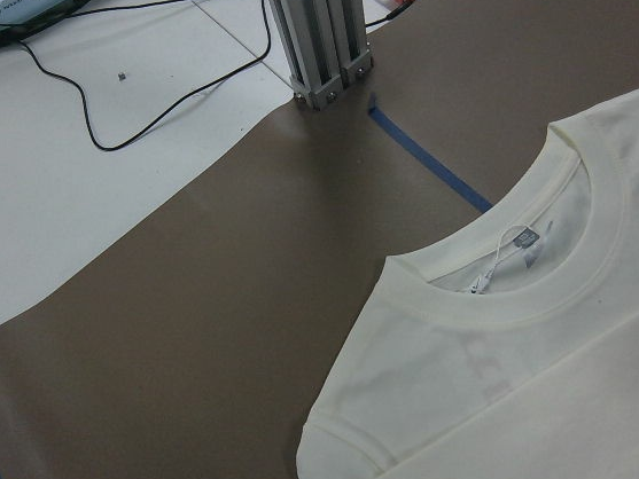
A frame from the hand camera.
Operator: Give me the depth of the surface at 70,329. Reply in plain English.
Robot: From the viewpoint of this photo, the surface at 70,329 is 41.6 cm away.
Operator: If I'm looking through this camera, how far away is the surface at 60,347? Reply in plain English.
Robot: The surface at 60,347 is at a depth of 41.1 cm.
Operator: Which would the camera see as farther away: the surface at 61,415 or the surface at 23,109? Reply in plain English.
Robot: Between the surface at 61,415 and the surface at 23,109, the object deeper in the scene is the surface at 23,109.
Operator: What's the distance to the surface at 633,379 from the camera position? Reply in plain English.
Robot: The range from the camera to the surface at 633,379 is 33.2 cm.
Operator: distance the surface at 501,362 and the surface at 633,379
Reply in plain English.
Robot: Measured in 3D, the distance from the surface at 501,362 to the surface at 633,379 is 7.8 cm.
